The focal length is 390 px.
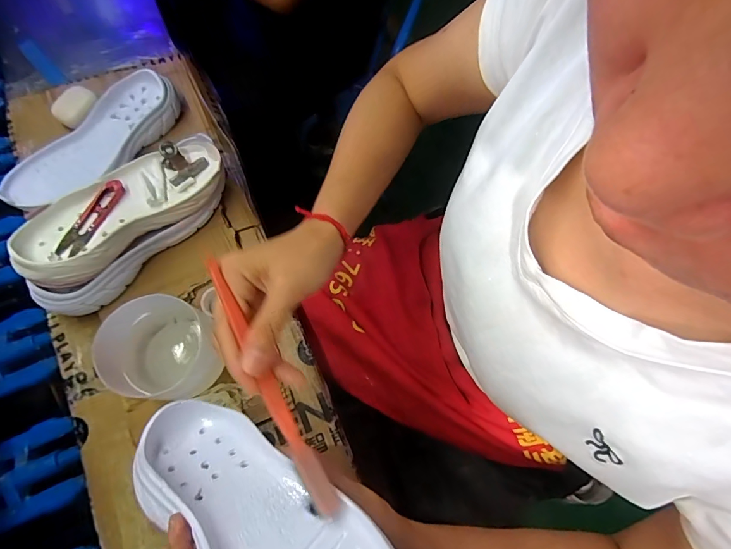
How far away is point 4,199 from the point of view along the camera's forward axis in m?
0.451

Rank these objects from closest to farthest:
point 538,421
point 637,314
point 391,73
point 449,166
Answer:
1. point 637,314
2. point 538,421
3. point 391,73
4. point 449,166

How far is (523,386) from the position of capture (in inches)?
10.12

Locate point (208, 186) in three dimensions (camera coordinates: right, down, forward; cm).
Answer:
(-18.3, -10.2, 45.9)

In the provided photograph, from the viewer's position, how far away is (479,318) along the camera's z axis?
0.947 feet

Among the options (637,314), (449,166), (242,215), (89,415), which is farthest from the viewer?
(449,166)

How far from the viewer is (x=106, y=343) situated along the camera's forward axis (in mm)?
356

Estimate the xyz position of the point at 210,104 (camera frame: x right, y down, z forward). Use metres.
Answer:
(-0.232, -0.255, 0.589)

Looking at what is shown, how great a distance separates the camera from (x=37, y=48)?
59.5 cm

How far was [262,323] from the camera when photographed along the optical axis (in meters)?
0.248

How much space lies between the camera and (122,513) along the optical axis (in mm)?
385

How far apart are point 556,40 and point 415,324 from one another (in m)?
0.297

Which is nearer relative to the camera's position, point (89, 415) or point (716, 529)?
point (716, 529)

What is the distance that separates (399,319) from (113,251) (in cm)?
31.4

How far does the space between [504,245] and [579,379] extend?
0.315ft

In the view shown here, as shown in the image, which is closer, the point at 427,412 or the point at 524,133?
the point at 524,133

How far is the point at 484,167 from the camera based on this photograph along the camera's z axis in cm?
28.3

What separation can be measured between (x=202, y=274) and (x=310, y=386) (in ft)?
0.597

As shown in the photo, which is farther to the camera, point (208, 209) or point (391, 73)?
point (208, 209)

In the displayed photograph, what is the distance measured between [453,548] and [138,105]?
0.615m

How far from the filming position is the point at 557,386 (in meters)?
0.240

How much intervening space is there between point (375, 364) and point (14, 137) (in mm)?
577

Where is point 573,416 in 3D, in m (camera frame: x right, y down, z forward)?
(0.120, 0.082, 0.228)
